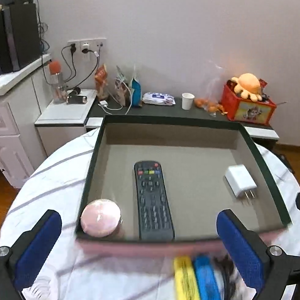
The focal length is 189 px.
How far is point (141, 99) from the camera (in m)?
1.07
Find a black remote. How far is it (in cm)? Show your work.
Location: (153, 197)
Edge pixels: (136, 202), (167, 200)
Span in the image = √((167 - 136)² + (202 - 200)²) = 31 px
Real span ≈ 4.3 cm
Distance from the camera = focal length × real span / span in the image = 189 × 4.3 / 31 = 26.2 cm
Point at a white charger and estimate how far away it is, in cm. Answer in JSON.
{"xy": [240, 180], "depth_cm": 27.2}
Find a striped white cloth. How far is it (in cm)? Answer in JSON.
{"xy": [96, 292], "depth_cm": 17.6}
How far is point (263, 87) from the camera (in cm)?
101.4
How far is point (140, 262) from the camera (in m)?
0.21
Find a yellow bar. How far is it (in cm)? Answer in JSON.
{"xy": [188, 295], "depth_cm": 16.7}
